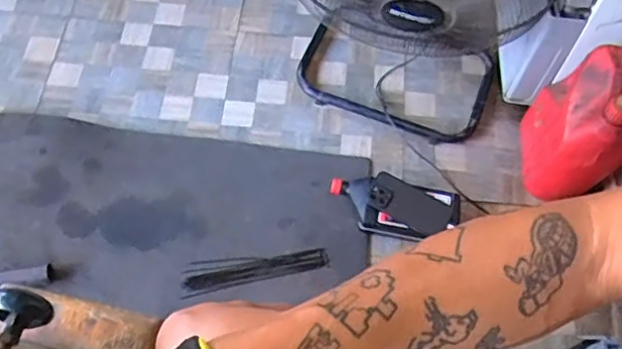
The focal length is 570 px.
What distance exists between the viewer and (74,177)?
1200 millimetres

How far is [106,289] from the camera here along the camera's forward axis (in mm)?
1100

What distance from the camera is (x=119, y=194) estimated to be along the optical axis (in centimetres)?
117.4

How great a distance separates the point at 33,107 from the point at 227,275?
58.7cm

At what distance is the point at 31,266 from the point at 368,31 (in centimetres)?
81.4

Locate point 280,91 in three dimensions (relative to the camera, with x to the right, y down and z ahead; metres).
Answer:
(-0.068, -0.188, 1.316)

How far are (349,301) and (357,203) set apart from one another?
80.2 cm

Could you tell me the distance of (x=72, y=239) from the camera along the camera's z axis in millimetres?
1128

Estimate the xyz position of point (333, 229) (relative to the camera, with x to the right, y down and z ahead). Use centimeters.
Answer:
(4.5, 11.2, 116.1)

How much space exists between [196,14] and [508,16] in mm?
719

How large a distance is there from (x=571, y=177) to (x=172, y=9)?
97.0 cm

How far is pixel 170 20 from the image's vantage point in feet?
4.558

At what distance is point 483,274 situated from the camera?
1.065 ft

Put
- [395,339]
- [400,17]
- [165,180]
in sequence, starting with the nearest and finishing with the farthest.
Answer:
[395,339] < [400,17] < [165,180]

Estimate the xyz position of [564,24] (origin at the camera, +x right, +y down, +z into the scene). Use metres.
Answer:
(0.458, -0.270, 1.036)

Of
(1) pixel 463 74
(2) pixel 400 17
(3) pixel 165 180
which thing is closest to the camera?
(2) pixel 400 17

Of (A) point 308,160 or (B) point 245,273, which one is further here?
(A) point 308,160

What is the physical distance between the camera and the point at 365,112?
128.8 cm

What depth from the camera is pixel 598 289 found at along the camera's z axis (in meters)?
0.337

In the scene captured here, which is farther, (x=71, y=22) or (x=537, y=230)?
(x=71, y=22)

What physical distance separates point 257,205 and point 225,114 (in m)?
0.230

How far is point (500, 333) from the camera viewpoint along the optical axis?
1.084ft

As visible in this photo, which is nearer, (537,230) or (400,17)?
(537,230)
